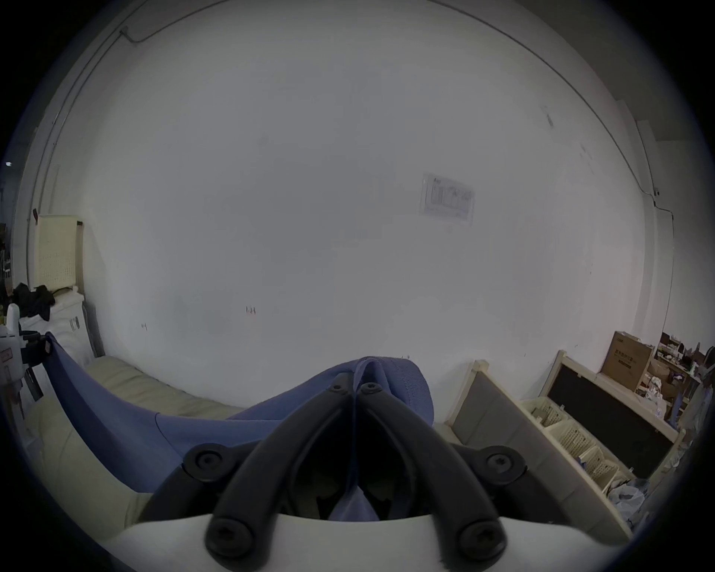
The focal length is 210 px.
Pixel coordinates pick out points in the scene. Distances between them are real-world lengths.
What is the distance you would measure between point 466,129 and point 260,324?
114.5 cm

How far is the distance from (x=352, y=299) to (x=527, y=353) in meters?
1.04

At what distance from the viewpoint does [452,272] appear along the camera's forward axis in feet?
2.49

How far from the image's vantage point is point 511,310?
0.83m

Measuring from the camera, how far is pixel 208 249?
2.151 ft

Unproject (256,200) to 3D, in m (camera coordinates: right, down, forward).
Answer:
(-0.351, -0.297, 0.644)

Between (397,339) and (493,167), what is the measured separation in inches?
32.90

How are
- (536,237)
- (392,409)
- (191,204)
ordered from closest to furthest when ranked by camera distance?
(392,409), (191,204), (536,237)

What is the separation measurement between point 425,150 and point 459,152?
0.15 metres

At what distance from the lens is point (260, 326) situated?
72.7 cm

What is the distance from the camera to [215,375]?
744 millimetres

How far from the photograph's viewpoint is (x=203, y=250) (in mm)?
653

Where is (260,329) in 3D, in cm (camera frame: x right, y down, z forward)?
(-36.3, 16.0, 72.9)

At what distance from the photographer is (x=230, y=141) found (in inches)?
22.95

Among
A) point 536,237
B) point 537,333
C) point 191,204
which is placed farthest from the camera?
point 537,333

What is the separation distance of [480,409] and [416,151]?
1.02 meters

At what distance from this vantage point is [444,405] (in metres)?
0.89

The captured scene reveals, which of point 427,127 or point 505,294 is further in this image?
point 505,294

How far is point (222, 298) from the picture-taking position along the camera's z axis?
69.4 cm

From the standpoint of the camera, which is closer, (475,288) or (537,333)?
(475,288)

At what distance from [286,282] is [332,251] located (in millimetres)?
195

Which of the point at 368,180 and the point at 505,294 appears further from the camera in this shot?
the point at 505,294

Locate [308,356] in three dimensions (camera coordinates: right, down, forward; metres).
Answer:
(-0.187, 0.269, 0.767)
